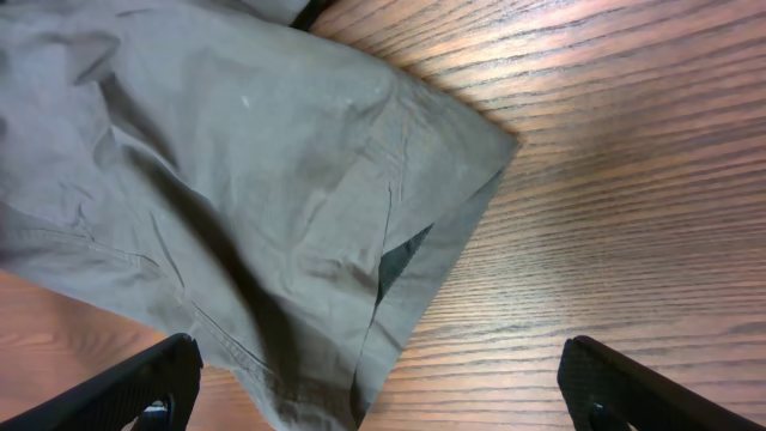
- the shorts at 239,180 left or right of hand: Left
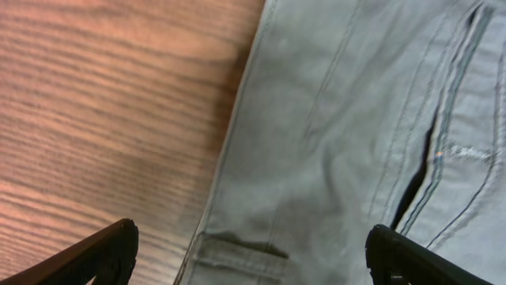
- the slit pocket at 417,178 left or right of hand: Right
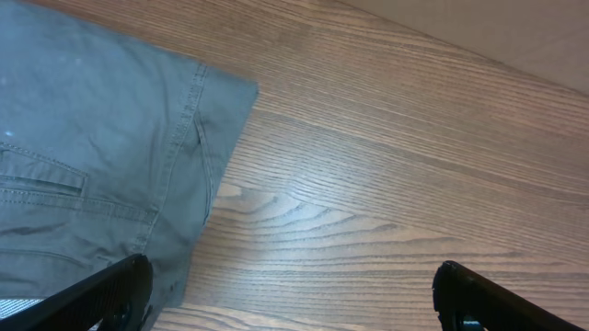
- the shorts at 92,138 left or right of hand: Left
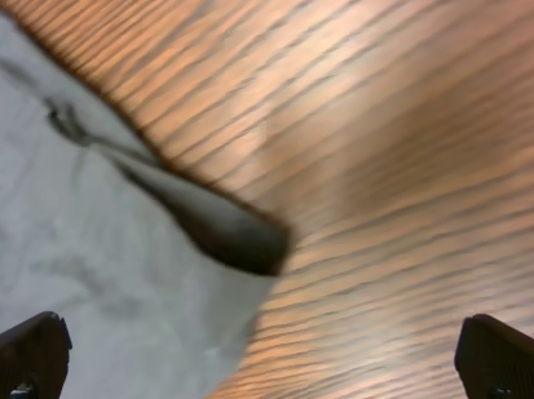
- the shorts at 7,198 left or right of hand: Left
